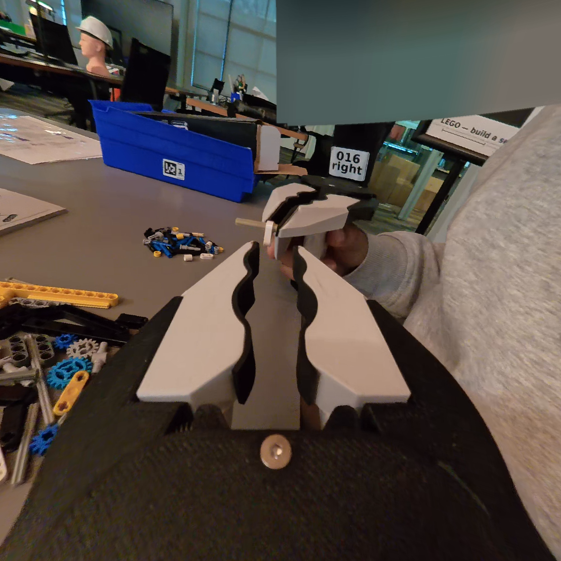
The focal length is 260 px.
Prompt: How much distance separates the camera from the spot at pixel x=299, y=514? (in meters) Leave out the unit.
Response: 0.044

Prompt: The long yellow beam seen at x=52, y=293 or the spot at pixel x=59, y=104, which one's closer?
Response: long yellow beam seen at x=52, y=293

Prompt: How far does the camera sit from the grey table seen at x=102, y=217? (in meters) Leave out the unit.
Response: 0.335

